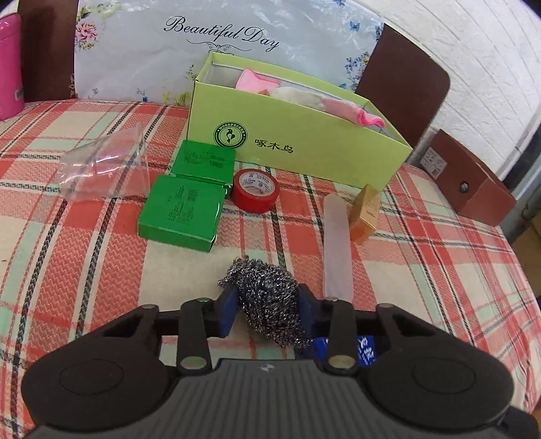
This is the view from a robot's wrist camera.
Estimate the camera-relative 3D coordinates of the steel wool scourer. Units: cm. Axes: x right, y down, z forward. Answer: 0.0, 4.2, 14.3
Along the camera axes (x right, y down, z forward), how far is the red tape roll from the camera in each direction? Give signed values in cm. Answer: -1.0, -3.5, 23.3
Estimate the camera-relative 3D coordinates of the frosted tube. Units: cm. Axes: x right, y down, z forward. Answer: 6.6, 1.5, 23.7
